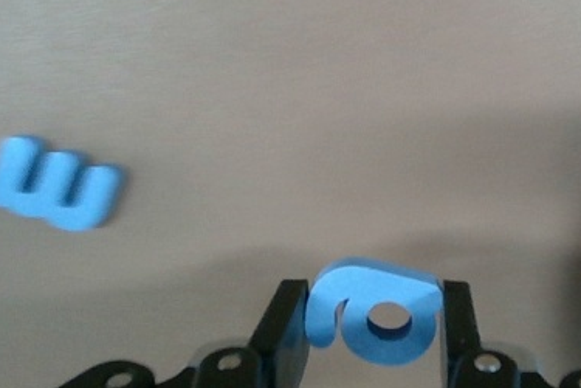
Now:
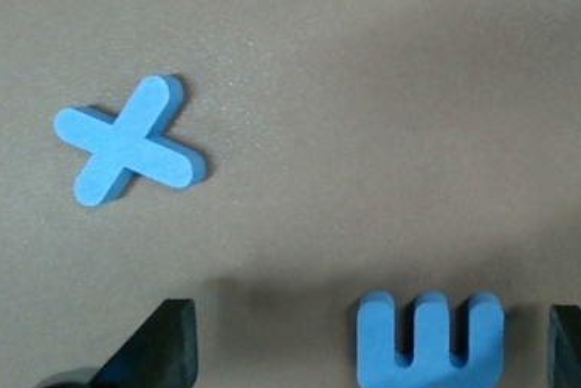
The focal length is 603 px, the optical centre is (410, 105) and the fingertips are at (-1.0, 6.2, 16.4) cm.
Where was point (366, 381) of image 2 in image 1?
out of view
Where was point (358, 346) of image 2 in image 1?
out of view
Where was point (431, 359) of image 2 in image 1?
[43, 193]
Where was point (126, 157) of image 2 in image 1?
out of view
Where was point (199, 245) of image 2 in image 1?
out of view
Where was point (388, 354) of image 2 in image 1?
[11, 181]
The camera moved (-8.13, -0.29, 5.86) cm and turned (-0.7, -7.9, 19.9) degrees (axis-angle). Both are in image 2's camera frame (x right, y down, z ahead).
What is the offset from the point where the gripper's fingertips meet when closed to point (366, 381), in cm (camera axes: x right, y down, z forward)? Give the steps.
Match in image 1: out of view, so can't triangulate
Depth by eye ≈ 15.0 cm
Right of the camera = (x - centre x) × depth / focal length = (366 - 410) × 15.0 / 603 = -1.1 cm
Down from the camera = (y - centre y) × depth / focal length = (381 - 105) × 15.0 / 603 = 6.9 cm
Offset = (right, down, depth) - fingertips = (-1.1, 6.9, 15.0) - (-1.0, 6.2, 16.4) = (-0.1, 0.7, -1.4) cm
Between the fingers? yes
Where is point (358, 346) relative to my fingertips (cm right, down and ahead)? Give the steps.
Match in image 1: out of view, so can't triangulate
Depth by eye ≈ 15.0 cm
Right of the camera = (x - centre x) × depth / focal length = (358 - 410) × 15.0 / 603 = -1.3 cm
Down from the camera = (y - centre y) × depth / focal length = (346 - 105) × 15.0 / 603 = 6.0 cm
Offset = (right, down, depth) - fingertips = (-1.3, 6.0, 15.0) - (-1.0, 6.2, 16.4) = (-0.3, -0.2, -1.4) cm
Between the fingers? yes
